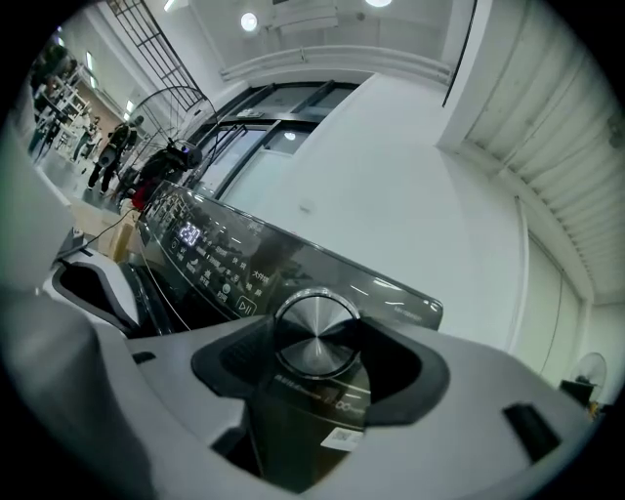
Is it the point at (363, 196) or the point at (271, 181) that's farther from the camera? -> The point at (271, 181).
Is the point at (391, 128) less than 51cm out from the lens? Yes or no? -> No.
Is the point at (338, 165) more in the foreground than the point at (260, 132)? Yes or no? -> Yes.
